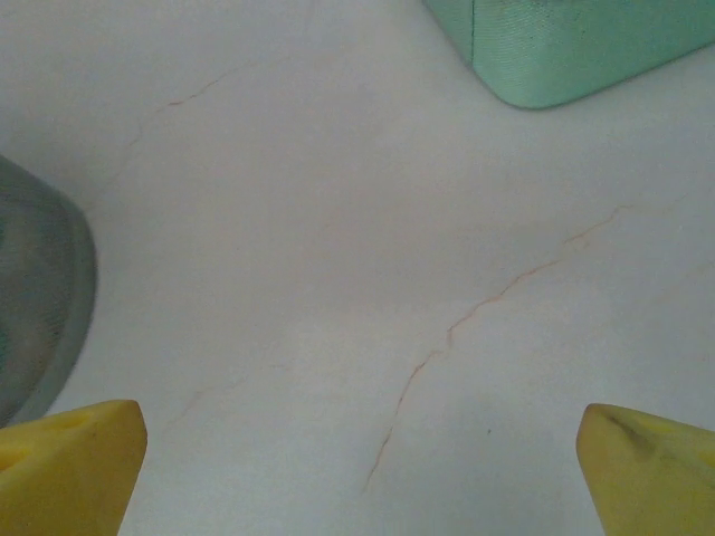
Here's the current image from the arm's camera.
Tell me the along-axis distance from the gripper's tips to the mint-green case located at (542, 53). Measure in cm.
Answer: The mint-green case located at (542, 53): 16.4 centimeters.
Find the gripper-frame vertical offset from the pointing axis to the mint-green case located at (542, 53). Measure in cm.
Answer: You'd move 7.1 centimeters up.
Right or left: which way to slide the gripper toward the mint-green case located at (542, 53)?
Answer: The answer is right.
